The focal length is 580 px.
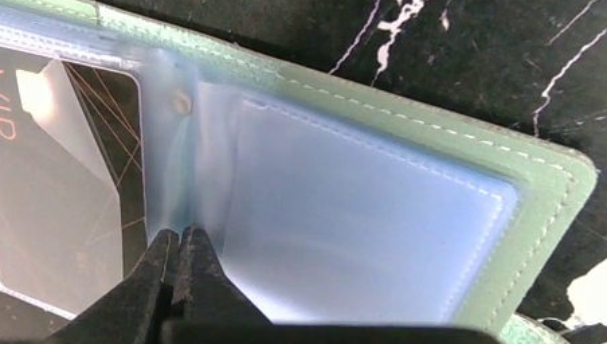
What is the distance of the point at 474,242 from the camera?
0.123m

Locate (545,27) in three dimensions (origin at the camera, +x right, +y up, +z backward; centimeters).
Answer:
(3.8, 2.3, -10.1)

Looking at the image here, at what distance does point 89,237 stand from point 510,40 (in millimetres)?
112

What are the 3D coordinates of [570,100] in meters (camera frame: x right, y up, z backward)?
(0.044, 0.012, -0.106)

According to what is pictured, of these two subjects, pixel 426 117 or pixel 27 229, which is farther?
pixel 27 229

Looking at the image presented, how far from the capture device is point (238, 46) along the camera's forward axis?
0.119 metres

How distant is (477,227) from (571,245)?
0.017 metres

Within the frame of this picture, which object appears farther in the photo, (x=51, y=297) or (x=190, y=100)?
(x=51, y=297)

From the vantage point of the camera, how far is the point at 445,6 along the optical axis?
10.3cm

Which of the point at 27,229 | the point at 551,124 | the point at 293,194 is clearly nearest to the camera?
the point at 551,124

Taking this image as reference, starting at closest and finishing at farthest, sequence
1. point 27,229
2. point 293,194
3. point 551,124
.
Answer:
point 551,124 → point 293,194 → point 27,229

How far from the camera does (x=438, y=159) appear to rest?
0.117 metres

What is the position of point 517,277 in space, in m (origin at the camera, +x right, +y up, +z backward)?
(0.042, -0.021, -0.124)

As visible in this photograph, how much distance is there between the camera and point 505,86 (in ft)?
0.353

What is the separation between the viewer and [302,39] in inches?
4.51

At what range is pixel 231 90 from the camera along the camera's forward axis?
0.403 feet

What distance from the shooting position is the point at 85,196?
0.477 ft

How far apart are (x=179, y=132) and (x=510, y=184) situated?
6.9 centimetres

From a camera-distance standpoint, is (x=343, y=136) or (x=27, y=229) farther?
(x=27, y=229)

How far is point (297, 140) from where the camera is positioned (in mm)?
124

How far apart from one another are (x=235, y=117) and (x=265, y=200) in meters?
0.021

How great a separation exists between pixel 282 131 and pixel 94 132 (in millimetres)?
47

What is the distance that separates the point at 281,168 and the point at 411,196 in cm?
2.8
